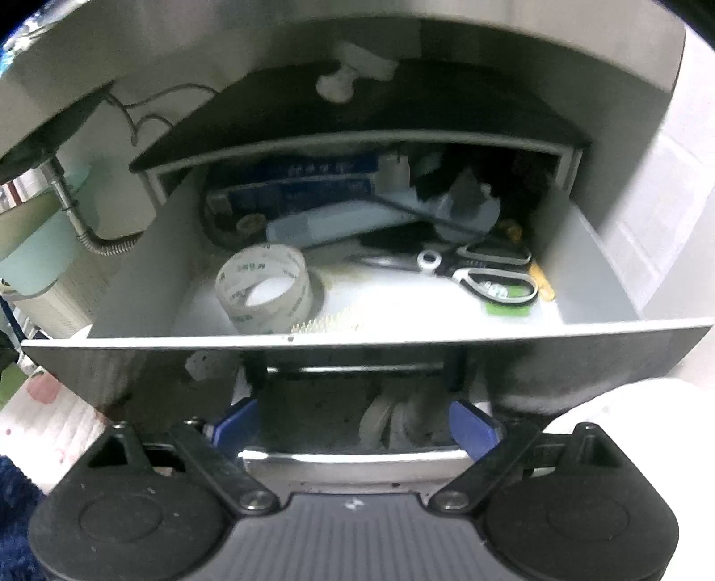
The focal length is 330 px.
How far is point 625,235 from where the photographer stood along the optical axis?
0.787 feet

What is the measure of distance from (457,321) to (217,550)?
307 mm

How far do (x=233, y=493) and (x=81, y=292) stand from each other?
66.6cm

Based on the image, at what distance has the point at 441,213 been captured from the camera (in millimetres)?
347

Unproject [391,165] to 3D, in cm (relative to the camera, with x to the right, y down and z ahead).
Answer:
(4.5, -19.0, 36.6)

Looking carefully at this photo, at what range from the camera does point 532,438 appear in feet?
0.26

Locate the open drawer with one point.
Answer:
(357,333)

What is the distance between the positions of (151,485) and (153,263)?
299mm

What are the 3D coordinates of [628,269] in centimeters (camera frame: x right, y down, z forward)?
(27.1, -5.4, 24.3)

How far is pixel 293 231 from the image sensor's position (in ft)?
1.23

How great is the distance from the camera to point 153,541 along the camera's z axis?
0.04 metres

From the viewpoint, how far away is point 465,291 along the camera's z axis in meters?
0.34

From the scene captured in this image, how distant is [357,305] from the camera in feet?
1.12

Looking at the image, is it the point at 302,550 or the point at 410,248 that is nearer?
the point at 302,550

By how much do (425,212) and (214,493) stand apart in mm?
352

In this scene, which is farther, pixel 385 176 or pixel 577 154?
pixel 385 176

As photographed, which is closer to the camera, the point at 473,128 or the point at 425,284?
the point at 473,128

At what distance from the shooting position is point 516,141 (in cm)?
25.8

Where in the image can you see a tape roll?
(263, 288)
